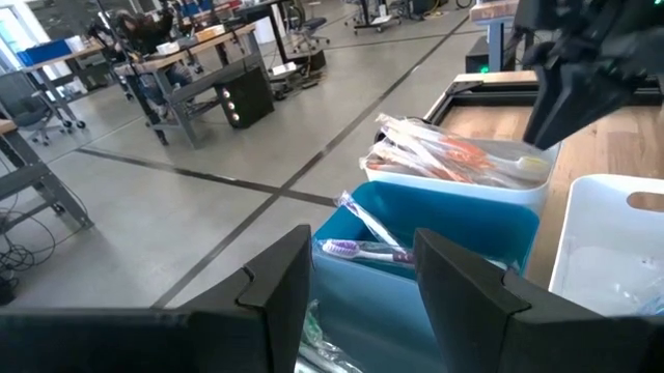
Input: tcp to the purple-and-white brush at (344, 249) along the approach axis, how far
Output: about 0.17 m
